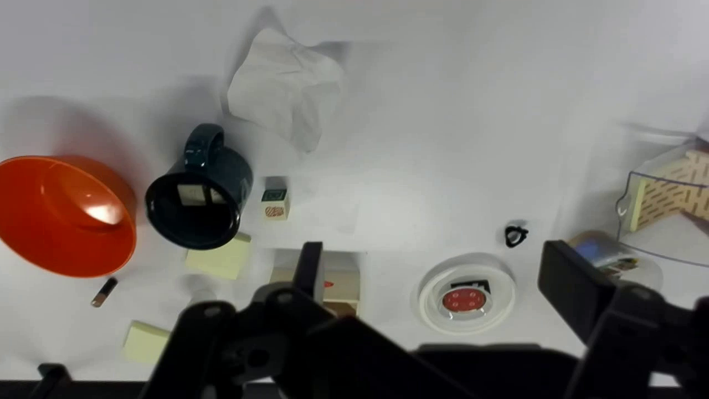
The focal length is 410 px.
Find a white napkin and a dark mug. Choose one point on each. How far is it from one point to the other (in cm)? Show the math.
White napkin: at (284, 93), depth ≈ 46.6 cm
Dark mug: at (198, 194), depth ≈ 49.9 cm
Gap in the image plane ≈ 16.1 cm
Depth gap = 49.9 - 46.6 = 3.3 cm
Distance = √(gap in the image plane² + depth gap²) = √(16.1² + 3.3²) = 16.4 cm
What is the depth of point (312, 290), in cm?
11.9
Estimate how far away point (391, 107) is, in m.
0.485
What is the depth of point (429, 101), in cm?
48.1
